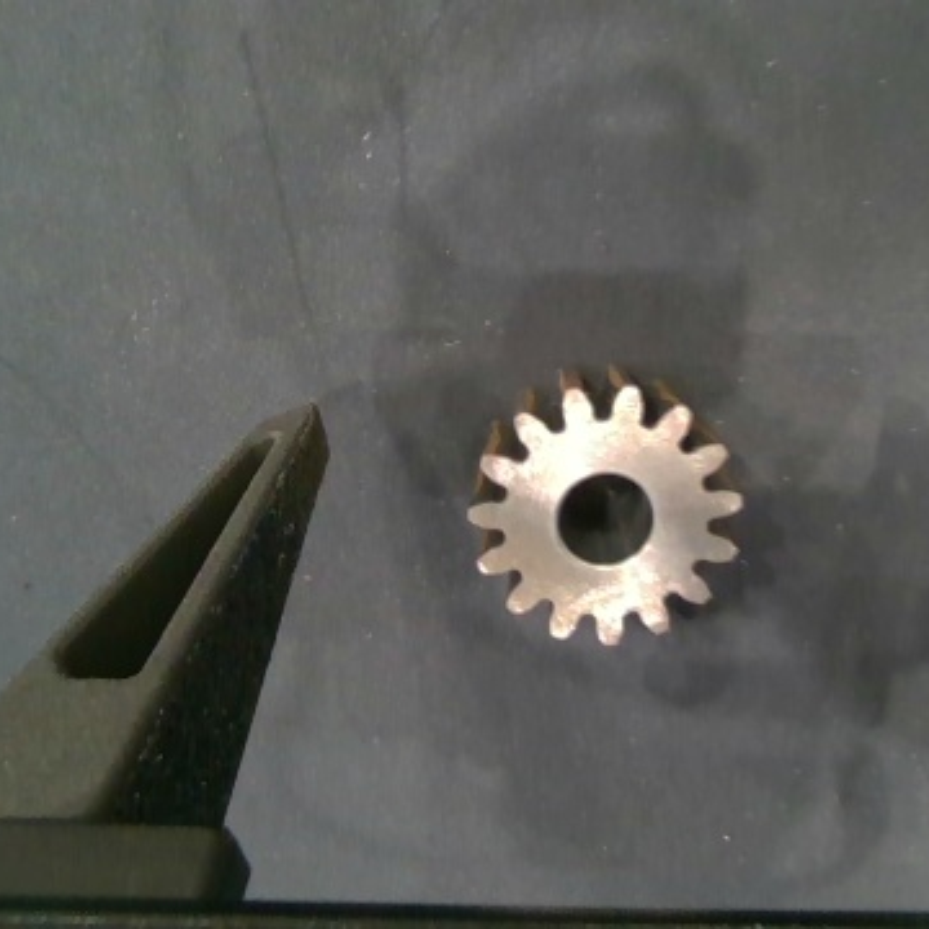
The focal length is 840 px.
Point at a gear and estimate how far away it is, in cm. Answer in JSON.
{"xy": [597, 507], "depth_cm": 15.8}
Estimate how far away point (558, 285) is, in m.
0.147
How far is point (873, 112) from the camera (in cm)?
14.1
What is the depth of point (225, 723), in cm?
9.0
